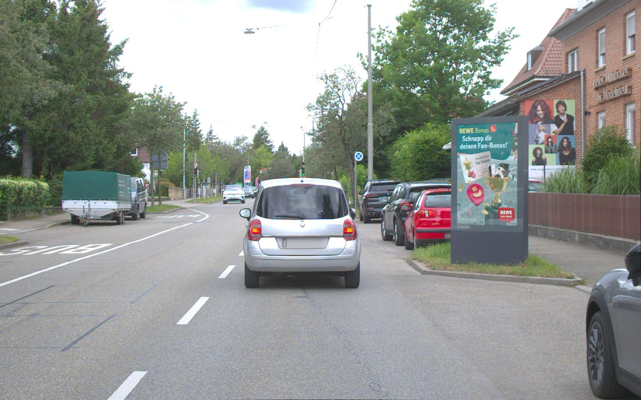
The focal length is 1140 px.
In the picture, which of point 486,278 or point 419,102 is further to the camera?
point 419,102

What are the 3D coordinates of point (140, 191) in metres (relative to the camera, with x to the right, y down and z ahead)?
(-7.48, -0.17, 48.05)

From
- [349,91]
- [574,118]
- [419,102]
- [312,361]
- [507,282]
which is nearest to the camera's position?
[312,361]

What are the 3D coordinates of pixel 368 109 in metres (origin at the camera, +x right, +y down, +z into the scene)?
(2.63, -4.53, 59.93)

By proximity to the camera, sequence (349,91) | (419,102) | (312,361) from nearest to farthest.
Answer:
(312,361) < (349,91) < (419,102)

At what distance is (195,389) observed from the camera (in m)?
8.31

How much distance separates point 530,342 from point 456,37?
5668 centimetres

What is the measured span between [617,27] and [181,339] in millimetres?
33968

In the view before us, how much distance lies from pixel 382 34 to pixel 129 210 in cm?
2678

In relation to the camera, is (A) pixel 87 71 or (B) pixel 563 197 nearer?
(B) pixel 563 197

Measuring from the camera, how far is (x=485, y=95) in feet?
211

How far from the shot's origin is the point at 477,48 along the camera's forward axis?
64462 mm

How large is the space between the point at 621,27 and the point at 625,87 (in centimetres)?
225

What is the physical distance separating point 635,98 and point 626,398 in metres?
32.9

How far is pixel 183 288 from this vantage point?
53.2ft

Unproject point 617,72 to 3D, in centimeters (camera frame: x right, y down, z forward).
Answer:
(1088, -446, 4156)

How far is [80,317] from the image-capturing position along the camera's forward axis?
500 inches

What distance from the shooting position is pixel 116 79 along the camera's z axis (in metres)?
63.8

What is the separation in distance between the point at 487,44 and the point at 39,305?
55.8 m

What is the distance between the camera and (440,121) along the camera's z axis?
64542mm

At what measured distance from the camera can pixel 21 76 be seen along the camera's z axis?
3127 cm

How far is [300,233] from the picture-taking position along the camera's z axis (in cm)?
1535
